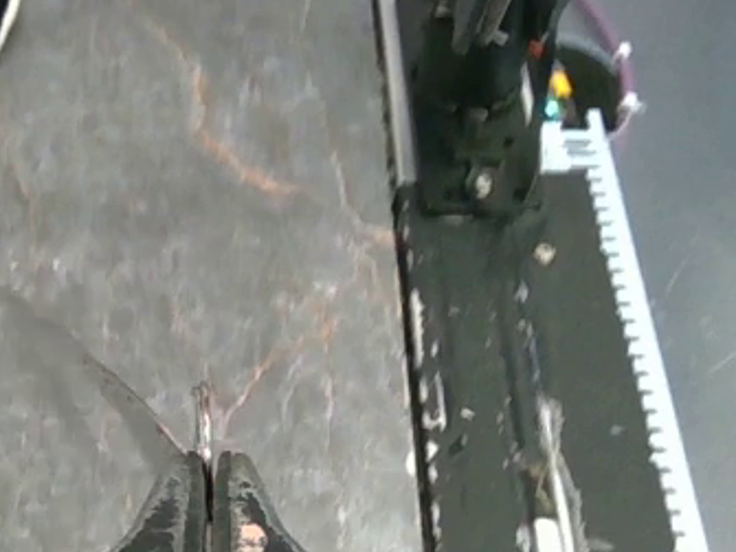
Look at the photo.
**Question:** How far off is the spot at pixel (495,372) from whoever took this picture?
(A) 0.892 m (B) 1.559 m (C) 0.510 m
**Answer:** (C)

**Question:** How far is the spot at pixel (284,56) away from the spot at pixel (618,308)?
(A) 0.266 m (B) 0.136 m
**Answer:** (A)

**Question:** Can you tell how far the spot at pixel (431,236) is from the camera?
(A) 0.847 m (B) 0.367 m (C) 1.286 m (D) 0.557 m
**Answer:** (D)

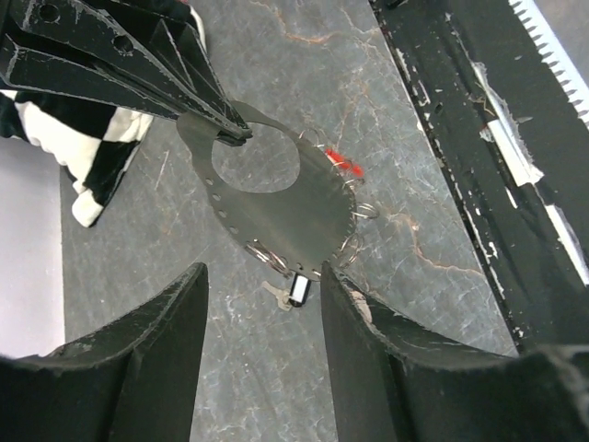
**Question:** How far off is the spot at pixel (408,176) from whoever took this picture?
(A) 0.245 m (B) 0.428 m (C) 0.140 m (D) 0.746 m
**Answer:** (B)

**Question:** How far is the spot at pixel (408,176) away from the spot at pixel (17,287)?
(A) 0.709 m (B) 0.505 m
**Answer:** (A)

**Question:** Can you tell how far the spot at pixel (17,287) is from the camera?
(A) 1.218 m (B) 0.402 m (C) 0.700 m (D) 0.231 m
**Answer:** (C)

